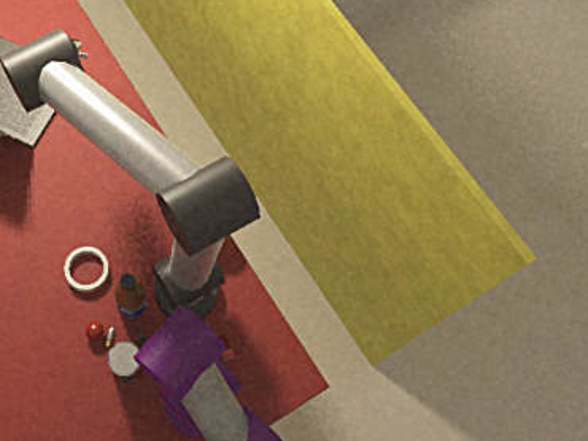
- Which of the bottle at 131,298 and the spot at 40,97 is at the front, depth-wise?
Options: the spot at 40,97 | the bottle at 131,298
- the spot at 40,97
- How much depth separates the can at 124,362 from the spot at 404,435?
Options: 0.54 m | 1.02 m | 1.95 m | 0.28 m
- 1.02 m
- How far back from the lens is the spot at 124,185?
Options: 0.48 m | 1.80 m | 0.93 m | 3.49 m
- 1.80 m
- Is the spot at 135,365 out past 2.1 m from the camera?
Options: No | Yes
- No
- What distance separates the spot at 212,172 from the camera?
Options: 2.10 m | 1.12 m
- 1.12 m
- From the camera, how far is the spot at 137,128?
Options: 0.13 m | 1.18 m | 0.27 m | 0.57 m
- 1.18 m
